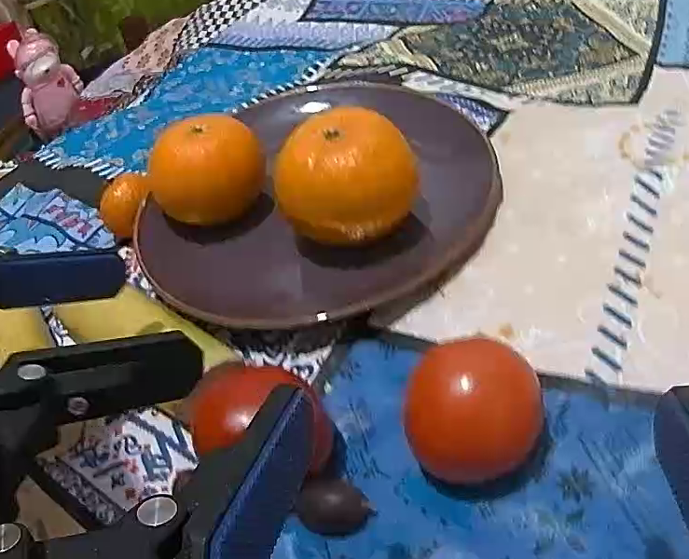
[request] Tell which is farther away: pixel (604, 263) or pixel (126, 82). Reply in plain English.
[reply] The farther one is pixel (126, 82).
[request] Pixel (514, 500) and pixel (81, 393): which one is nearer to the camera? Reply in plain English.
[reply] Pixel (81, 393) sits closer.
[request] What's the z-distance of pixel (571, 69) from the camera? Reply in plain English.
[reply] Roughly 39.1 centimeters from the viewpoint.
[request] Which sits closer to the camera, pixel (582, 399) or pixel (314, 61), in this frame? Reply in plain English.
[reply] Pixel (582, 399).
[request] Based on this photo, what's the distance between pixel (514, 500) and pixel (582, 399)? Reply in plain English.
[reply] They're about 4.7 centimeters apart.
